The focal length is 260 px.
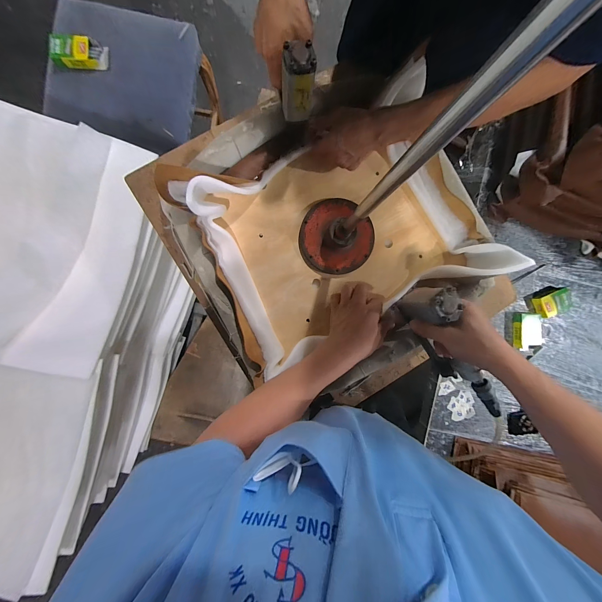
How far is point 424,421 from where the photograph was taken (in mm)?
922

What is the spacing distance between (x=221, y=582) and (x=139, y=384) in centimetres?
111.9

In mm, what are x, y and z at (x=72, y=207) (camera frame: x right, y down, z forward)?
(-554, -226, 622)

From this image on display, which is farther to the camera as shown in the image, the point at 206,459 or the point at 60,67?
the point at 60,67

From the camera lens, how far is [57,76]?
0.816m

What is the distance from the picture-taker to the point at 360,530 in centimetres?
18.1

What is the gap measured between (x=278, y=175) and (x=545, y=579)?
0.573 meters

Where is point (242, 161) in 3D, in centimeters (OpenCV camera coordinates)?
(-11.5, -27.3, 50.3)

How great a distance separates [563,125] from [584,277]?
58.9 cm

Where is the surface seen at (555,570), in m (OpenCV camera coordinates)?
(0.171, 0.180, 0.172)

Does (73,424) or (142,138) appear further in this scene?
(142,138)

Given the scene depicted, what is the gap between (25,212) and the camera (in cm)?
61.7

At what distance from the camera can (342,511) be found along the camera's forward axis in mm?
189

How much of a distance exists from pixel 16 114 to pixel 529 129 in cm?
132.9

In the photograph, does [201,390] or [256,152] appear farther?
[201,390]

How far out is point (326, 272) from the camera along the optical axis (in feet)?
1.670

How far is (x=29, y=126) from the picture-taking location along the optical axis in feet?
1.911

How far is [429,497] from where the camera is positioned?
22.3cm

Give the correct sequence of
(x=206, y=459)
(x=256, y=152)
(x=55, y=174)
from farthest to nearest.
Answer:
(x=55, y=174), (x=256, y=152), (x=206, y=459)

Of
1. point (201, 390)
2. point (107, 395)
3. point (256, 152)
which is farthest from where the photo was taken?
point (201, 390)

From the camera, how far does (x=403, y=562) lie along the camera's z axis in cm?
16.9

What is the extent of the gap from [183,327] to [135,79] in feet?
3.167

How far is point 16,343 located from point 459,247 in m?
0.981
